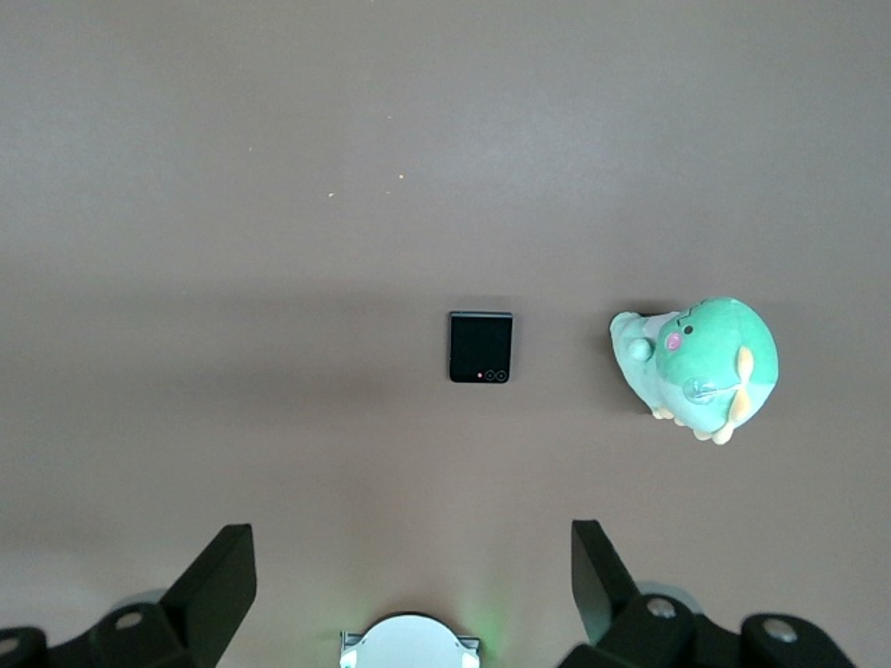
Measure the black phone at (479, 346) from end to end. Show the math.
Actual span ≈ 8.2 cm
Edge pixels: (479, 381), (481, 312)
Span in pixels = √((481 - 479)² + (381 - 312)²) = 69 px
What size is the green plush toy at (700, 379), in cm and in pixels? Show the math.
Actual span ≈ 12.3 cm
Edge pixels: (688, 309), (710, 439)
Span in pixels = √((710 - 688)² + (439 - 309)²) = 132 px
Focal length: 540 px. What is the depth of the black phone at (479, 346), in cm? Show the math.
Distance = focal length · actual span / span in pixels = 540 · 8.2 / 69 = 64.2 cm
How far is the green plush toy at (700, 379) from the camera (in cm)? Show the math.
Distance = focal length · actual span / span in pixels = 540 · 12.3 / 132 = 50.3 cm
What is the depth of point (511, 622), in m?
0.727
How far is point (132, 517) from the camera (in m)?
0.688
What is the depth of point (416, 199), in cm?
59.6
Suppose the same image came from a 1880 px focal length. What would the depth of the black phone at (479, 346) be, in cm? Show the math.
Distance = focal length · actual span / span in pixels = 1880 · 8.2 / 69 = 223.4 cm
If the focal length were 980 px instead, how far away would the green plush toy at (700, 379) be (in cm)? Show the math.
Distance = focal length · actual span / span in pixels = 980 · 12.3 / 132 = 91.3 cm
